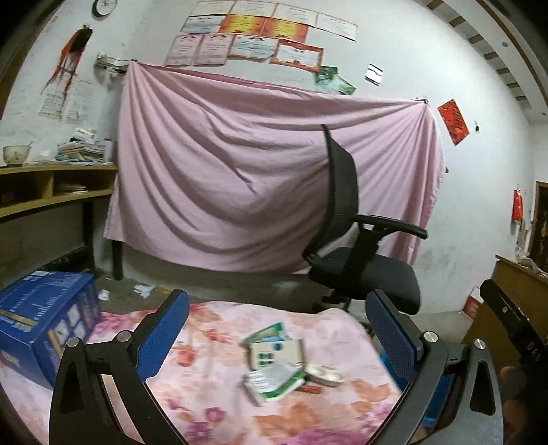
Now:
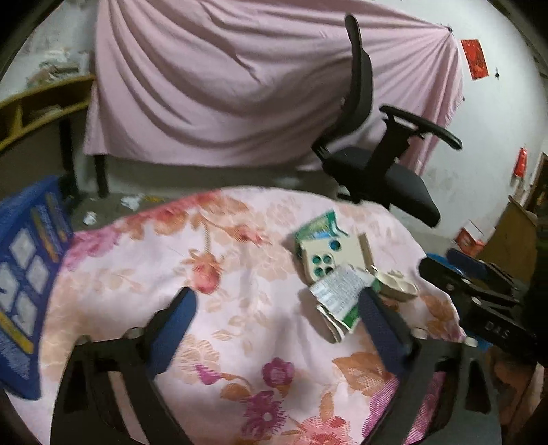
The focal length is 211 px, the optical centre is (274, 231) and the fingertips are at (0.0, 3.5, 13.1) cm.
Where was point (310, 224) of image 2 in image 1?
[260, 332]
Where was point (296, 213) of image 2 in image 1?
[254, 324]
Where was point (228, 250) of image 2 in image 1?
[202, 345]
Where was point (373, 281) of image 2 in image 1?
[295, 372]
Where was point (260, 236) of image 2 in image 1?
[225, 338]
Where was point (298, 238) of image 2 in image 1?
[249, 341]
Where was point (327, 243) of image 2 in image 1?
[270, 345]
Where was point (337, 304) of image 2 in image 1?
[266, 384]
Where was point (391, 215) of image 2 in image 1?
[345, 318]
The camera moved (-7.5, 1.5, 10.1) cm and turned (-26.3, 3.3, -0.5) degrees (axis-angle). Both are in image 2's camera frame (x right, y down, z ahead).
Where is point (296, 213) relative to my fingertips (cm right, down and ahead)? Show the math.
In image 1: (254, 324)
Lens distortion: small
With the camera's turn undone = (254, 324) rotated by (26.3, -3.3, 0.5) degrees = (243, 222)
Disparity in x = 243 − 296 = -53 px
Pixels from centre = 243 − 274 = -31 px
Depth = (focal length × move right − pixels from centre × move ahead) / disparity = (211 × (-7.5) − (-31) × 10.1) / (-53) = (-1582.5 − (-313.1)) / (-53) = -1269.4 / (-53) = 24.0 cm
Right of the camera = (x − centre x) × depth / focal length = (296 − 274) × 24.0 / 211 = 2.5 cm
Down from the camera = (y − centre y) × depth / focal length = (213 − 231) × 24.0 / 211 = -2.0 cm
Offset = (right, down, depth) − fingertips = (2.5, -2.0, 24.0) − (0.0, 3.5, 13.1) = (2.5, -5.5, 10.9) cm
Between the fingers? no
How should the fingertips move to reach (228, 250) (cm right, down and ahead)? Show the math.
In image 1: (202, 345)
Lens distortion: too large to triangulate
Depth ≈ 18.2 cm
Right of the camera = (x − centre x) × depth / focal length = (228 − 274) × 18.2 / 211 = -4.0 cm
Down from the camera = (y − centre y) × depth / focal length = (250 − 231) × 18.2 / 211 = 1.6 cm
Offset = (right, down, depth) − fingertips = (-4.0, 1.6, 18.2) − (0.0, 3.5, 13.1) = (-4.0, -1.9, 5.1) cm
Between the fingers? no
